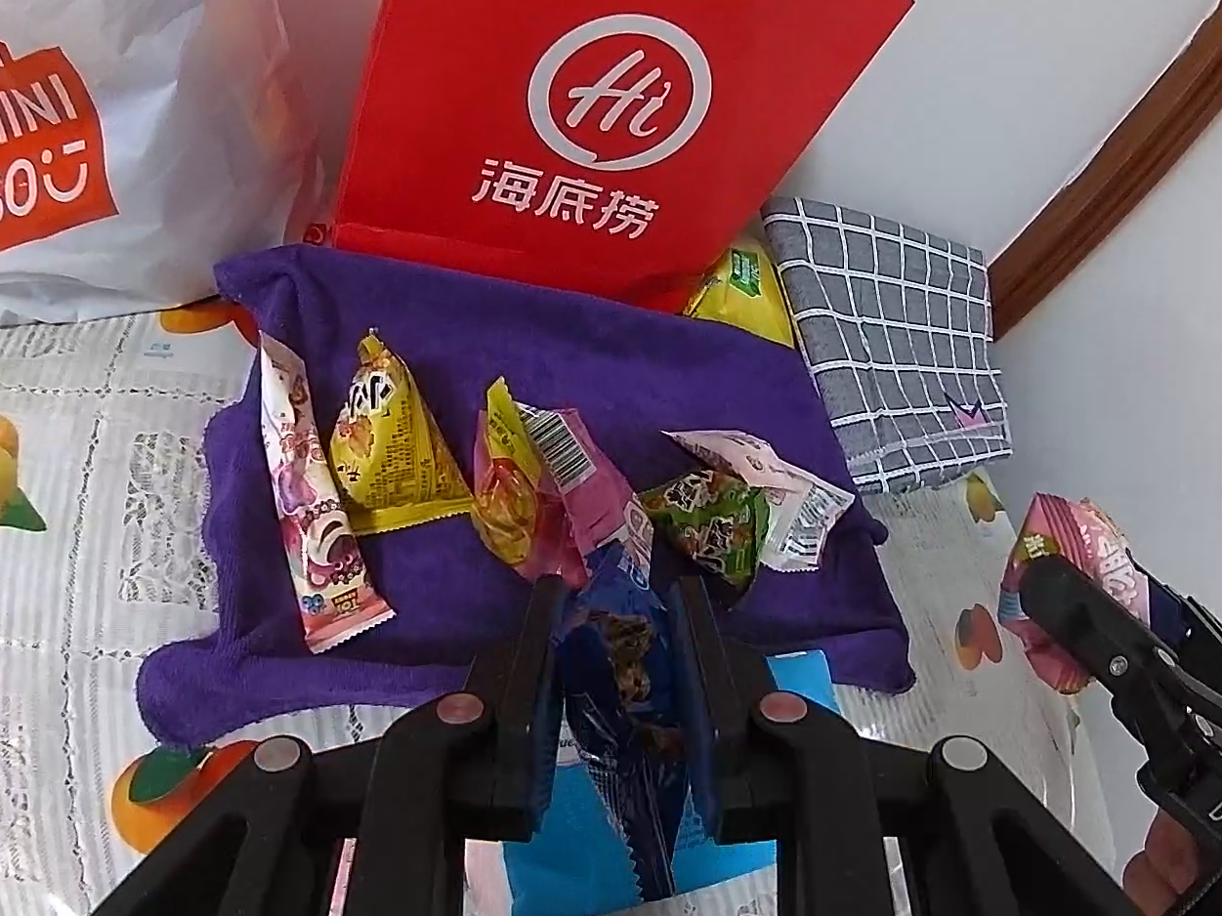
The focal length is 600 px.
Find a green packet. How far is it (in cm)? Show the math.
Pixel: (716, 525)
Opposite edges: (686, 556), (730, 474)
Span in pixels = √((730 − 686)² + (556 − 474)²) = 93 px
Physical span ≈ 4.5 cm
Distance = focal length × physical span ÷ span in pixels = 600 × 4.5 ÷ 93 = 29.0 cm
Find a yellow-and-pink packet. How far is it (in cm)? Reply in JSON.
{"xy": [530, 496], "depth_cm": 22.5}
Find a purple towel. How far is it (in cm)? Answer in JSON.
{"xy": [452, 643], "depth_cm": 22.9}
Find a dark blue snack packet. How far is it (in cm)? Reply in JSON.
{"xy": [628, 701], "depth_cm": 9.8}
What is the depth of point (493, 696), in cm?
7.8
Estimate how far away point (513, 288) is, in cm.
31.3
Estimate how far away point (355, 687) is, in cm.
17.5
